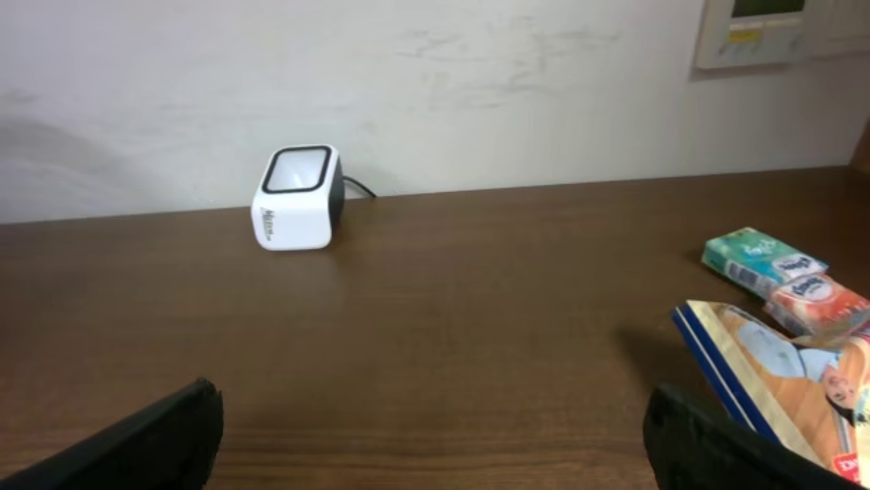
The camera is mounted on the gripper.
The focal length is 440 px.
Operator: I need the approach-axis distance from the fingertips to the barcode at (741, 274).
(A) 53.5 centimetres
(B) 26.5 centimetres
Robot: (B)
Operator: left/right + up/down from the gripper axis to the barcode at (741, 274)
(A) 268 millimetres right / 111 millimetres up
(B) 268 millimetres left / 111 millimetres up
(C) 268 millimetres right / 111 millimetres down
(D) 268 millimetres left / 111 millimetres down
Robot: (C)
